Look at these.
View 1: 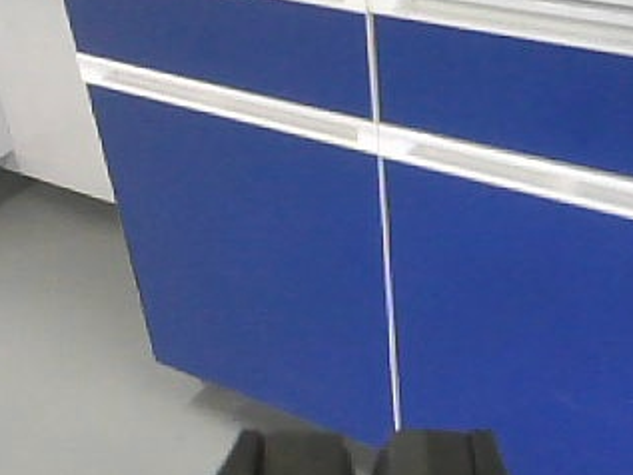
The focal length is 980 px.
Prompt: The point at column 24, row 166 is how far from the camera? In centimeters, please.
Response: about 198.2 cm

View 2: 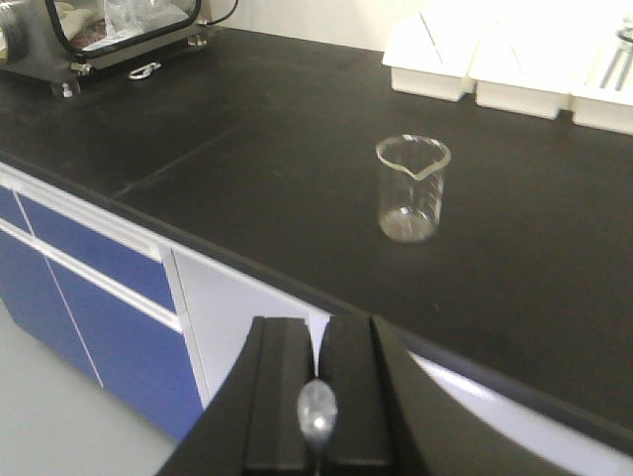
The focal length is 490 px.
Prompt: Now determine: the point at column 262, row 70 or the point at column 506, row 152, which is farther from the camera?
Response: the point at column 262, row 70

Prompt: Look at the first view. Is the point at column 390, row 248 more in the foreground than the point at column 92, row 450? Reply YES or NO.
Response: YES

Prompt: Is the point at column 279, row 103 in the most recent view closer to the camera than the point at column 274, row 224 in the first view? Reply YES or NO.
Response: YES

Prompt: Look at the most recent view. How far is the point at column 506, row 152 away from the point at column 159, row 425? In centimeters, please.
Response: about 91.9 cm

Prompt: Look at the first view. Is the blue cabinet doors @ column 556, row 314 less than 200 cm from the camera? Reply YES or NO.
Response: YES

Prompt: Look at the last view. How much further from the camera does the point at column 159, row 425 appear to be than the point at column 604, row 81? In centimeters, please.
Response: about 31.5 cm

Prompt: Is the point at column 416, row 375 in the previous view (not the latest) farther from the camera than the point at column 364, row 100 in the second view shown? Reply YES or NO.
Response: YES

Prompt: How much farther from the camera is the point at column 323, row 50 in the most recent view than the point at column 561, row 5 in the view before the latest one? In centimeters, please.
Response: 39.3 cm

